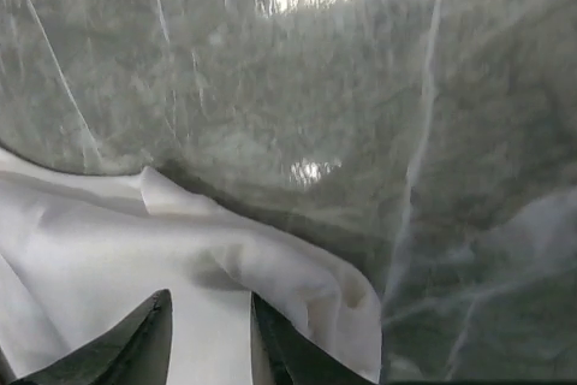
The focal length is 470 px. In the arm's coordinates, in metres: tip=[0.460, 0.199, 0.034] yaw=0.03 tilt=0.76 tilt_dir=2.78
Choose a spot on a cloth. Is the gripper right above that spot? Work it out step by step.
Cloth: pixel (134, 238)
Where the gripper would land: (222, 291)
Offset right in the picture ≈ -0.034 m
Offset up in the picture ≈ 0.009 m
Picture right, in the arm's axes = (cos(yaw), sin(yaw)) = (cos(0.03), sin(0.03)) = (1.000, 0.030)
Picture up, in the arm's axes = (-sin(yaw), cos(yaw)) = (-0.030, 1.000)
Move = offset right · picture right + offset up · picture up = -0.034 · (1.000, 0.030) + 0.009 · (-0.030, 1.000) = (-0.034, 0.008) m
New position = tip + move = (0.460, 0.199) + (-0.034, 0.008) = (0.426, 0.207) m
Length of the move = √((-0.034)² + 0.008²) = 0.035 m
Lined up (within 0.02 m)? 0.035 ≥ 0.02, so no
